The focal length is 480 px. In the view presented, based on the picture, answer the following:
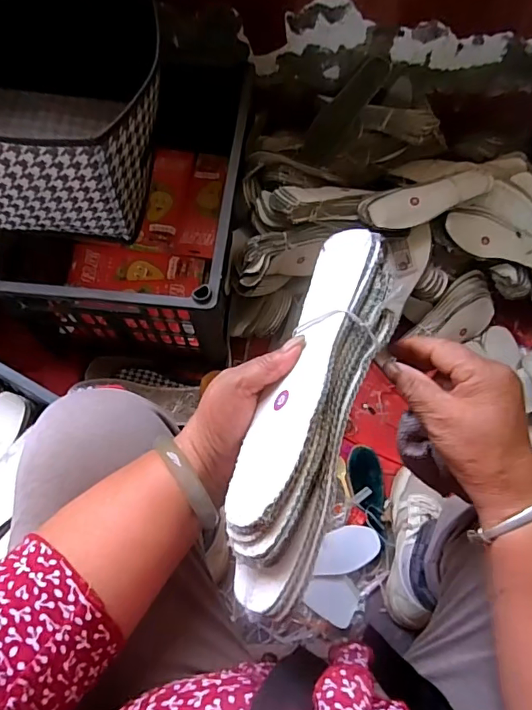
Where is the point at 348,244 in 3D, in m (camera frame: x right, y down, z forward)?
(0.063, -0.084, 0.363)

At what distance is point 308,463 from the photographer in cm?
27.9

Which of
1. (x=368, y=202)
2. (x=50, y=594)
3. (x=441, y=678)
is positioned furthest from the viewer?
(x=368, y=202)

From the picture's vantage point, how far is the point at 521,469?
288 millimetres

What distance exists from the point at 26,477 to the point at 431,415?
0.972 ft

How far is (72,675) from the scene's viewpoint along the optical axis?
27.6 centimetres

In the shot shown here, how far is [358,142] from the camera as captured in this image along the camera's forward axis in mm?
934

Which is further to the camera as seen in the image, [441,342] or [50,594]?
[441,342]

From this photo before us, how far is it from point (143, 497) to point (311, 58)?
889mm

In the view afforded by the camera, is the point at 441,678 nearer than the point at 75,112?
Yes

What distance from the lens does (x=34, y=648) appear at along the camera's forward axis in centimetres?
26.8

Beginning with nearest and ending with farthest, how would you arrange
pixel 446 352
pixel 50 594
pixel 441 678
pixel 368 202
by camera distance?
1. pixel 50 594
2. pixel 446 352
3. pixel 441 678
4. pixel 368 202

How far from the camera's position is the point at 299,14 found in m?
0.823

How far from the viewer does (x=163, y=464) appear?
33.0 centimetres

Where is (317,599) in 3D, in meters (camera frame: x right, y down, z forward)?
(0.079, 0.375, 0.733)

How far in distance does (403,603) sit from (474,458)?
0.524 metres

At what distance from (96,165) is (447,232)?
0.593 metres

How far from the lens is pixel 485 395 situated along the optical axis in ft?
0.963

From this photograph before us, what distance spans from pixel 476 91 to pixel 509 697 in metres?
1.079

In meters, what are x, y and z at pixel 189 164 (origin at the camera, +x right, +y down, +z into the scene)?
(-0.158, -0.394, 0.987)

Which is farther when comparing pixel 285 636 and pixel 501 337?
pixel 501 337

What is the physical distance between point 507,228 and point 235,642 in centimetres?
80.9

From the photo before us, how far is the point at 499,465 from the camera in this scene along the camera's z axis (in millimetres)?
285
